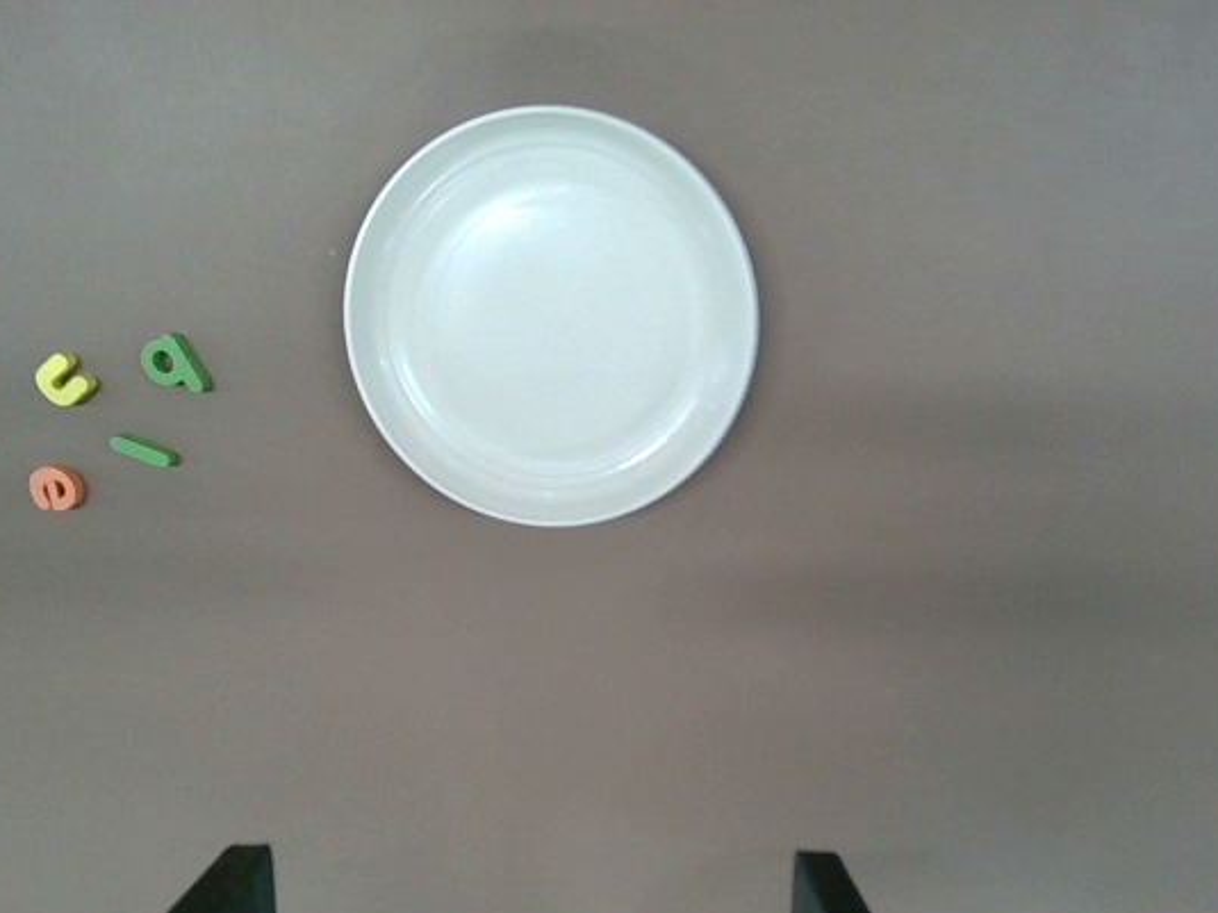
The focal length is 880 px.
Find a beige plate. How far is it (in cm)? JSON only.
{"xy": [552, 313], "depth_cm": 44.5}
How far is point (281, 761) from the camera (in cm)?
54.9
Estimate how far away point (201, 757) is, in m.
0.550
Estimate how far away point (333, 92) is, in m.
0.416
